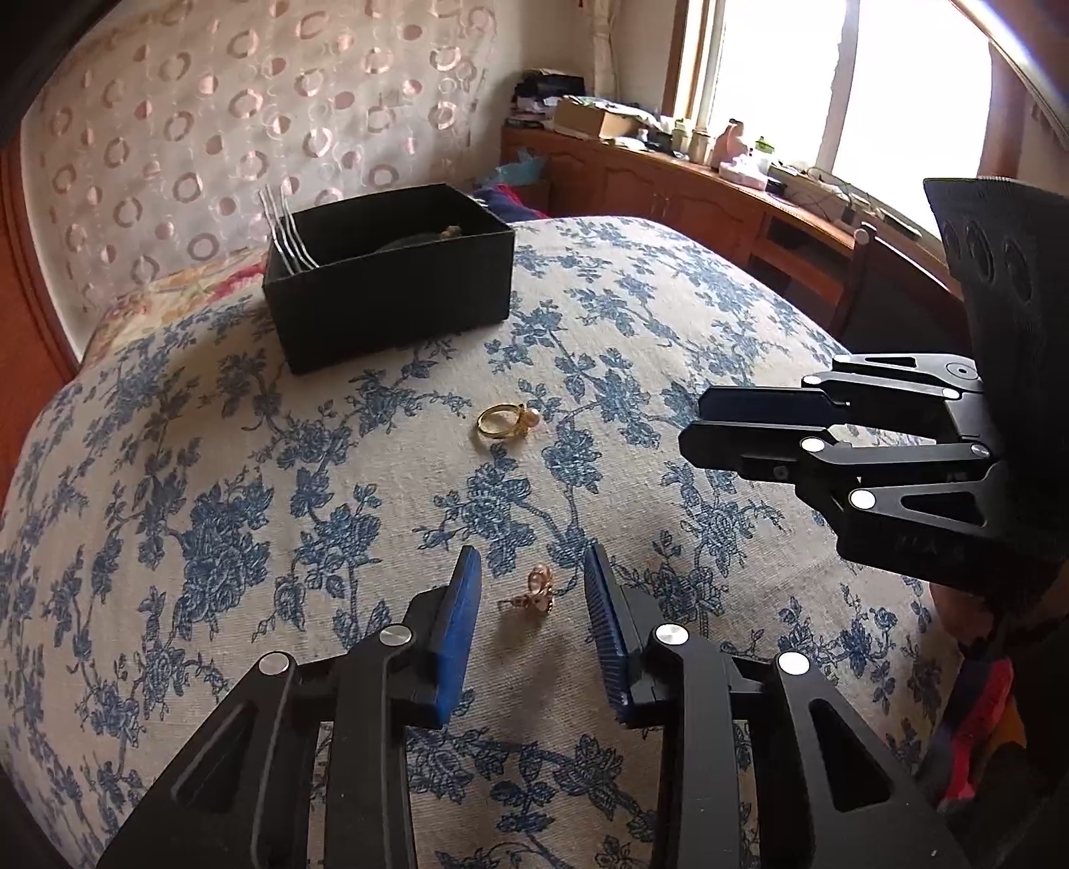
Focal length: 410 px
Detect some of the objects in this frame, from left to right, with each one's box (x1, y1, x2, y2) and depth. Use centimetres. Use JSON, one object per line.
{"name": "silver fork", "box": [259, 185, 319, 275], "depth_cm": 20.2}
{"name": "black box", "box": [263, 184, 514, 374], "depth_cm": 17.5}
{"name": "gold ring", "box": [476, 403, 541, 440], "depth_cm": 17.3}
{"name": "wooden cabinet", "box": [502, 130, 604, 217], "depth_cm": 149.0}
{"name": "cardboard box", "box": [553, 98, 639, 138], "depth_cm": 135.6}
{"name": "wooden cabinet", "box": [599, 162, 663, 219], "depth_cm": 132.6}
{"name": "wooden cabinet", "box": [663, 182, 762, 267], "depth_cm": 107.6}
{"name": "pink bottle", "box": [709, 118, 749, 170], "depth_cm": 105.9}

